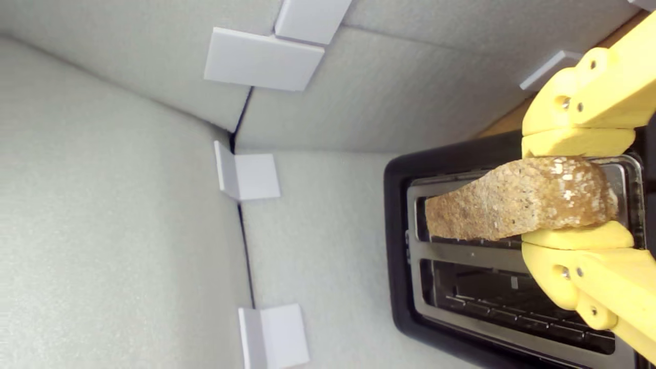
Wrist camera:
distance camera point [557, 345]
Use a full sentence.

Relative to the camera, point [557, 345] sits at a depth of 32.7cm.

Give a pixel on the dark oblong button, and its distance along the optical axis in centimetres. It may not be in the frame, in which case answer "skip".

skip

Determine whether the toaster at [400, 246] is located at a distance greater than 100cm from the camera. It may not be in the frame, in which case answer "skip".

no

